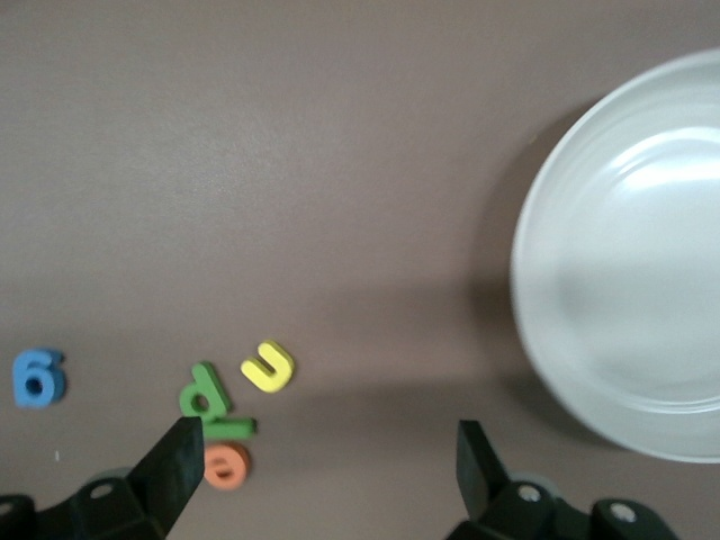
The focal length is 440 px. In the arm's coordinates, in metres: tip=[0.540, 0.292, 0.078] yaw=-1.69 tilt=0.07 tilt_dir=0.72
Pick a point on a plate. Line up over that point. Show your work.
Plate: pixel (615, 246)
Where the gripper would land: (349, 367)
Error right in the image ≈ 0.142 m
Error up in the image ≈ 0.066 m
Image right, in the arm's axes = (cos(yaw), sin(yaw)) = (cos(-1.69), sin(-1.69)) = (-0.119, -0.993)
Image up, in the arm's axes = (-sin(yaw), cos(yaw)) = (0.993, -0.119)
Move = error right × image right + error up × image up = 0.142 × (-0.119, -0.993) + 0.066 × (0.993, -0.119) = (0.049, -0.149) m
New position = tip + move = (0.540, 0.292) + (0.049, -0.149) = (0.589, 0.143) m
Distance to move = √(0.049² + (-0.149)²) = 0.157 m
Already lined up (within 0.02 m)? 0.157 ≥ 0.02, so no
